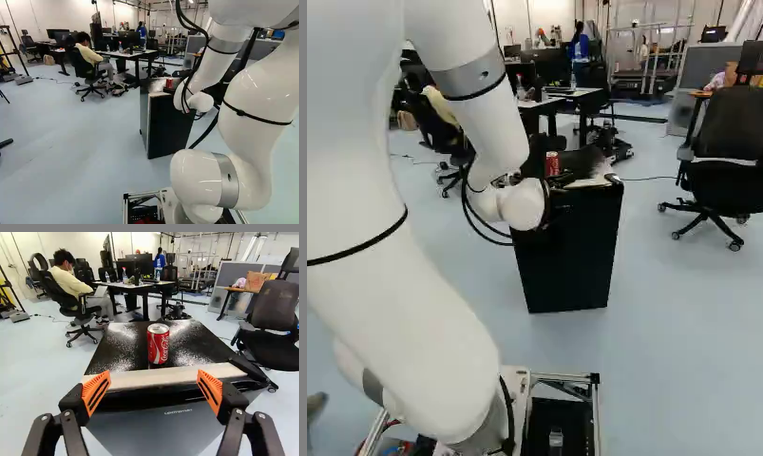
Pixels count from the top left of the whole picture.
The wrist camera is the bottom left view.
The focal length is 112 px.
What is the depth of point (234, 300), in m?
2.807
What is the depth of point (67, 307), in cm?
146.4
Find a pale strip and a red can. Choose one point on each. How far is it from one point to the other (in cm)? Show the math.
Pale strip: pixel (163, 376), depth ≈ 27.5 cm
Red can: pixel (158, 344), depth ≈ 27.5 cm
Offset in the image plane ≈ 8.1 cm
Depth offset = 27.5 − 27.5 = 0.0 cm
Distance = √(offset in the image plane² + depth offset²) = √(8.1² + 0.0²) = 8.1 cm
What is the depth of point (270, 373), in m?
1.341
